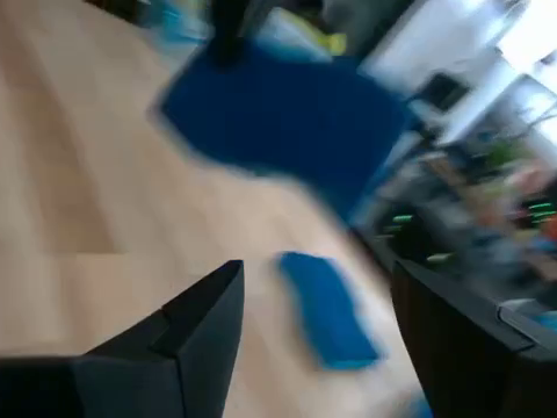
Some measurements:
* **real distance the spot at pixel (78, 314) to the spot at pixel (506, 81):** 174.0 in
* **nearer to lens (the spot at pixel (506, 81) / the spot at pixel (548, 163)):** The spot at pixel (548, 163)
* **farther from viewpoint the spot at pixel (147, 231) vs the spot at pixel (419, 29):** The spot at pixel (419, 29)
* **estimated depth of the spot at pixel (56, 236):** 8.2 in
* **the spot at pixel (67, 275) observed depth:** 7.7 in
